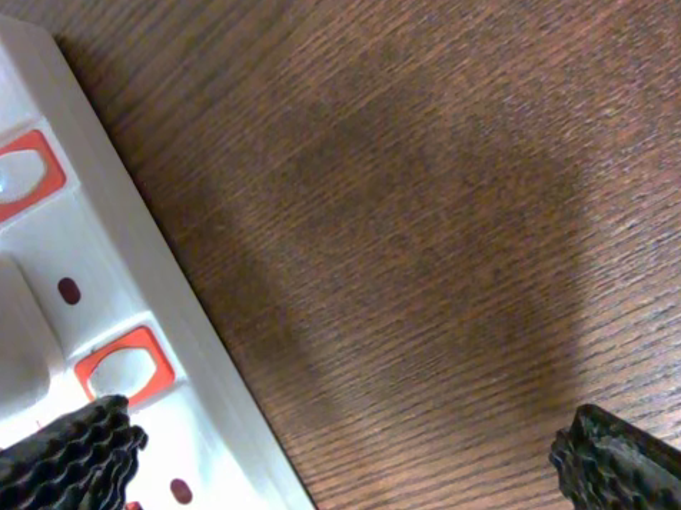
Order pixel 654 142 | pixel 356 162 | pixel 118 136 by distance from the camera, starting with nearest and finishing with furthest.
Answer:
pixel 654 142 → pixel 356 162 → pixel 118 136

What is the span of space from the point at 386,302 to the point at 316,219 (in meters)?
0.027

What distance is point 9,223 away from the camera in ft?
0.377

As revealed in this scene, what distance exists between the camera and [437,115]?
4.04 inches

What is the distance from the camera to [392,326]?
0.114 m

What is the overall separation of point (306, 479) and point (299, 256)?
0.207 ft

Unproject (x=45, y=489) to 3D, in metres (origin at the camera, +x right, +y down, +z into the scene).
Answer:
(-0.045, 0.036, 0.071)

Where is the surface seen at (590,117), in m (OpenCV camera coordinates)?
(0.051, -0.028, 0.093)

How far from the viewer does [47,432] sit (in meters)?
0.075

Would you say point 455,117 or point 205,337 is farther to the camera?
point 205,337

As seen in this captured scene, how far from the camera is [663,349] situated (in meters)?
0.094

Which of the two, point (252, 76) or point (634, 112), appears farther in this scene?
point (252, 76)

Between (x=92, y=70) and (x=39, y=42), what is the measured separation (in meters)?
0.014

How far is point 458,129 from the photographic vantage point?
102 mm

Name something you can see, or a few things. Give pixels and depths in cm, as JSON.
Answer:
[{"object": "strip", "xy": [209, 377], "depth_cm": 11.9}, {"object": "red switch", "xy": [126, 366], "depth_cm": 11.3}]

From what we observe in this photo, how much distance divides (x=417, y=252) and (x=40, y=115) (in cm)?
9.7

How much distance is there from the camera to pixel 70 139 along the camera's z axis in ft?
0.387

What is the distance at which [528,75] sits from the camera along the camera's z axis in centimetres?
9.5
